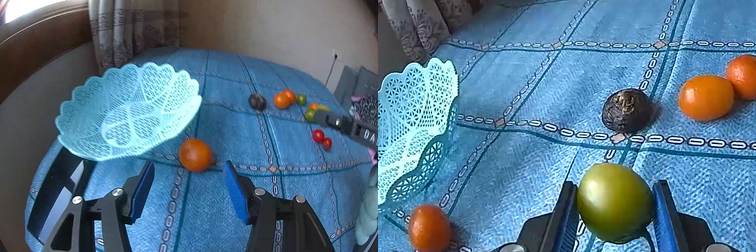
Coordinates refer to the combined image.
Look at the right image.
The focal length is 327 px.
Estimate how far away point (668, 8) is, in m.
0.391
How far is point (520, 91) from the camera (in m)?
0.335
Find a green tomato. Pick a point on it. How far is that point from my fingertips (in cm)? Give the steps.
Where the fingertips would meet: at (618, 197), depth ≈ 12.9 cm
Green tomato: at (614, 201), depth ≈ 10.7 cm
Ahead = object depth − fingertip depth = 10.7 − 12.9 = -2.2 cm
Right of the fingertips ≈ -0.1 cm
Down from the fingertips ≈ -0.5 cm
Total distance = √(ahead² + right² + down²) = √((-2.2)² + (-0.1)² + (-0.5)²) = 2.3 cm
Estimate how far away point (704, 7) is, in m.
0.374
